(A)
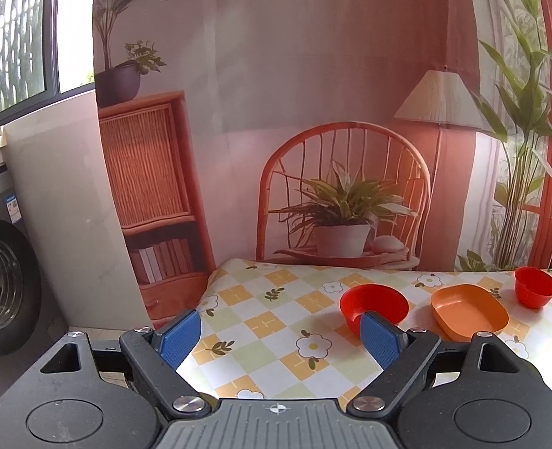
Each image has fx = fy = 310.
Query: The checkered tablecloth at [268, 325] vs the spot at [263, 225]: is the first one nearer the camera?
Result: yes
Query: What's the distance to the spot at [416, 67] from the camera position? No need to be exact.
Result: roughly 54 centimeters
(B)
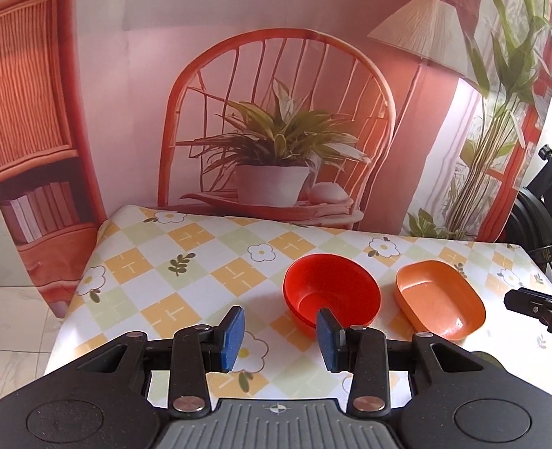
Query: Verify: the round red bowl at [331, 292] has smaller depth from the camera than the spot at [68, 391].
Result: no
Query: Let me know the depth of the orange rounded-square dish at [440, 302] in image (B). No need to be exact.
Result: roughly 42 centimeters
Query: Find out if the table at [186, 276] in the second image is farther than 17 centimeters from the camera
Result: yes
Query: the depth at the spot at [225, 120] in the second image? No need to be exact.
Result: roughly 46 centimeters
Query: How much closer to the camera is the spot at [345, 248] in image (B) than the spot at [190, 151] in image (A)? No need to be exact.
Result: 12 centimeters
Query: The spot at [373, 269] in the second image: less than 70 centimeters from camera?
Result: yes
